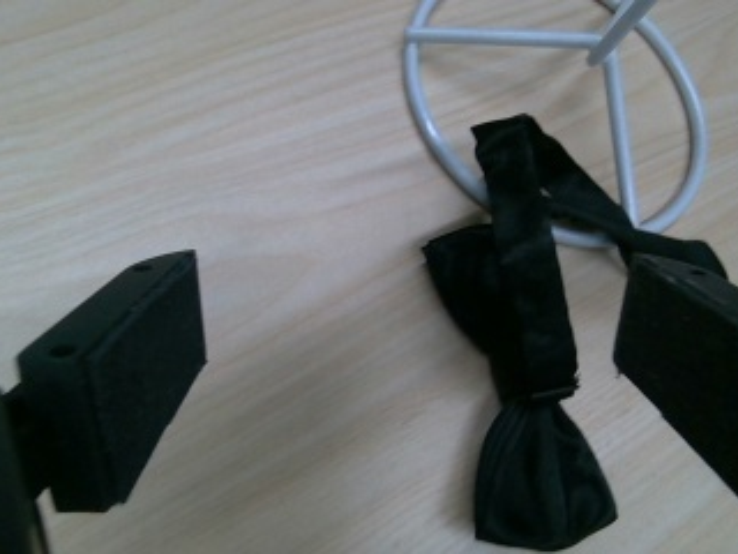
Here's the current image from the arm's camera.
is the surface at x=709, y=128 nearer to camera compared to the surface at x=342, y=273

No.

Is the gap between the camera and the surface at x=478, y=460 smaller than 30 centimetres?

Yes.

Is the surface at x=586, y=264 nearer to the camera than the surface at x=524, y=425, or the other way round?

The surface at x=524, y=425.

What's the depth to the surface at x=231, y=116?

Roughly 17.2 centimetres.

